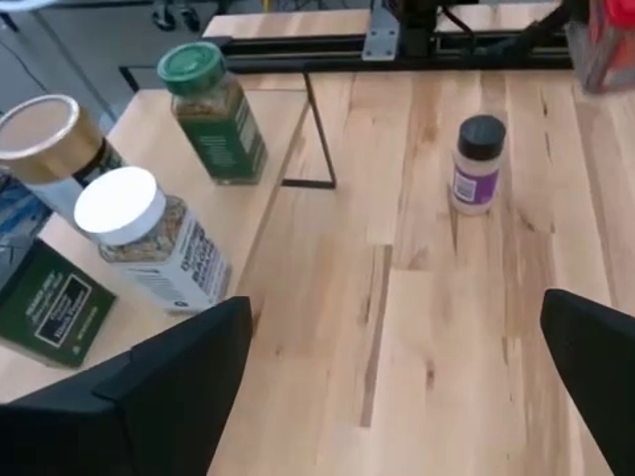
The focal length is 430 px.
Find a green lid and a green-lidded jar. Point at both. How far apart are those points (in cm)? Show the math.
Green lid: pixel (189, 70), depth ≈ 28.4 cm
Green-lidded jar: pixel (211, 107), depth ≈ 29.9 cm
Gap across the image ≈ 2.2 cm
Depth gap = 29.9 − 28.4 = 1.5 cm
Straight-line distance = √(gap across the image² + depth gap²) = √(2.2² + 1.5²) = 2.7 cm
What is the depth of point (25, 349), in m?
0.254
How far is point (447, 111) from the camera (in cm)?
60.1
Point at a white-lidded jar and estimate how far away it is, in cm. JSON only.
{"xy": [143, 225], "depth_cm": 22.3}
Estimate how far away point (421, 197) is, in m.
0.522
